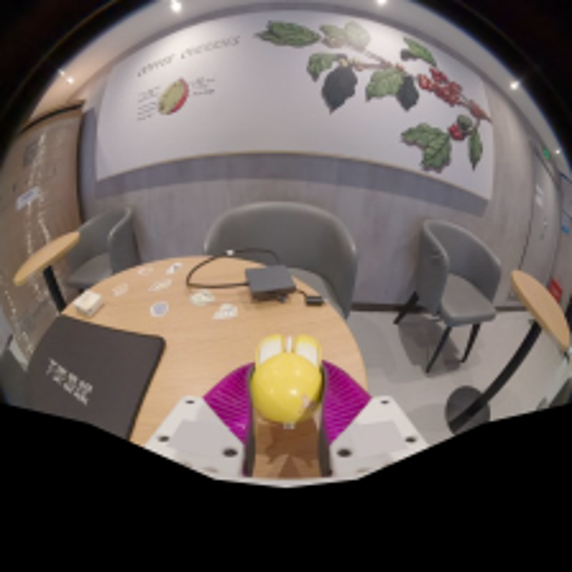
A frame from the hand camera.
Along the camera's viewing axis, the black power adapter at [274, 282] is 35.9 cm out.
